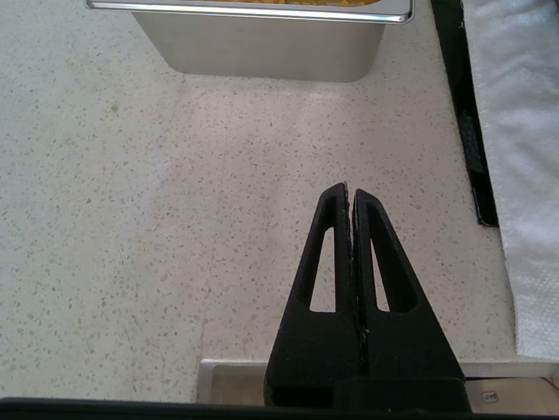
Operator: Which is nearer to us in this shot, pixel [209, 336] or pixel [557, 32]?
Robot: pixel [209, 336]
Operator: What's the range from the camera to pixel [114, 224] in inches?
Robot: 12.8
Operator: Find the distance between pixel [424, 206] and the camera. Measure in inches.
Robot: 12.0
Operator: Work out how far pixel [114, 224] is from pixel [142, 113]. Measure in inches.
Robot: 4.6
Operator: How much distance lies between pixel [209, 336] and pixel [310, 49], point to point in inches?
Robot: 9.8
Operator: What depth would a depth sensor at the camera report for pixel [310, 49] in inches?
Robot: 12.9
